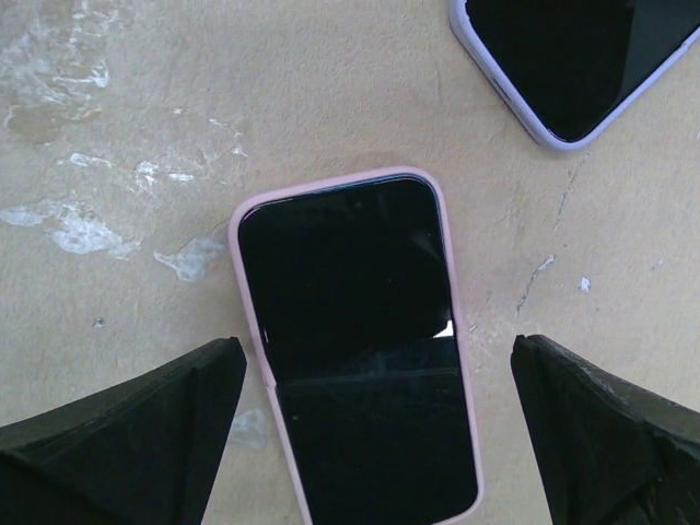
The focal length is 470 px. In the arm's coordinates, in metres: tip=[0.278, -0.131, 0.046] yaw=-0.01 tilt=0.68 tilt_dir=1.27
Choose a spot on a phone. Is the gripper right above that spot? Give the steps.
Phone: at (341, 252)
Spot straight below the gripper: (367, 322)
Offset right in the picture ≈ -0.009 m
Offset up in the picture ≈ 0.027 m
Picture right, in the arm's axes = (cos(yaw), sin(yaw)) = (cos(-0.01), sin(-0.01)) = (1.000, -0.010)
Picture up, in the arm's axes = (-sin(yaw), cos(yaw)) = (0.010, 1.000)
Move = offset right × picture right + offset up × picture up = -0.009 × (1.000, -0.010) + 0.027 × (0.010, 1.000) = (-0.009, 0.027) m
New position = tip + move = (0.278, -0.131) + (-0.009, 0.027) = (0.269, -0.104) m
Distance to move = √((-0.009)² + 0.027²) = 0.028 m
Lined up (within 0.02 m)? 0.028 ≥ 0.02, so no
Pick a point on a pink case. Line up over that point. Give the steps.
Pink case: at (273, 196)
Spot straight below the gripper: (367, 322)
Offset right in the picture ≈ -0.031 m
Offset up in the picture ≈ 0.046 m
Picture right, in the arm's axes = (cos(yaw), sin(yaw)) = (cos(-0.01), sin(-0.01)) = (1.000, -0.010)
Picture up, in the arm's axes = (-sin(yaw), cos(yaw)) = (0.010, 1.000)
Move = offset right × picture right + offset up × picture up = -0.031 × (1.000, -0.010) + 0.046 × (0.010, 1.000) = (-0.031, 0.046) m
New position = tip + move = (0.278, -0.131) + (-0.031, 0.046) = (0.247, -0.085) m
Distance to move = √((-0.031)² + 0.046²) = 0.055 m
Lined up already (within 0.02 m)? 0.055 ≥ 0.02, so no
